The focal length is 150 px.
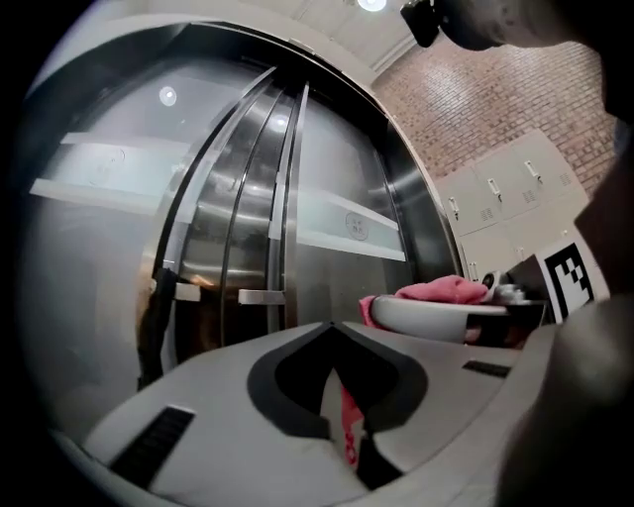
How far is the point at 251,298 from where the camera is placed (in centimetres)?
23.1

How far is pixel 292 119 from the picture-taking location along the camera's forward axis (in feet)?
1.846

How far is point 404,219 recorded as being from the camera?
2.846ft

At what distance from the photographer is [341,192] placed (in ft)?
2.023

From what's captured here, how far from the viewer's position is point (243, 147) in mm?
385

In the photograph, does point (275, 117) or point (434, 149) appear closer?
point (275, 117)

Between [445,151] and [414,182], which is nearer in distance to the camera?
[414,182]

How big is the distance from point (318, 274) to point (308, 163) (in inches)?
17.44

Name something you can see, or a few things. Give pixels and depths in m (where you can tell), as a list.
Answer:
- cloth [435, 290]: 0.105 m
- brick wall [496, 100]

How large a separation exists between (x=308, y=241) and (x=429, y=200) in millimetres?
776

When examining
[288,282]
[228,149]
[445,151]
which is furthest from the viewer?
[445,151]

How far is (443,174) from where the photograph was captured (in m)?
1.126

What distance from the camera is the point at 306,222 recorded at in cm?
47.2

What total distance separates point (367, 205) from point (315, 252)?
1.331 feet

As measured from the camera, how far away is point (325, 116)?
2.578ft

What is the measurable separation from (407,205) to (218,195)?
0.978 m

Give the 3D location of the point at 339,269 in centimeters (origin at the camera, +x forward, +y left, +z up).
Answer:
(49.4, -5.6, -6.3)

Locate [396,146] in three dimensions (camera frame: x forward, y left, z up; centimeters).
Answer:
(94.0, -56.8, 80.8)
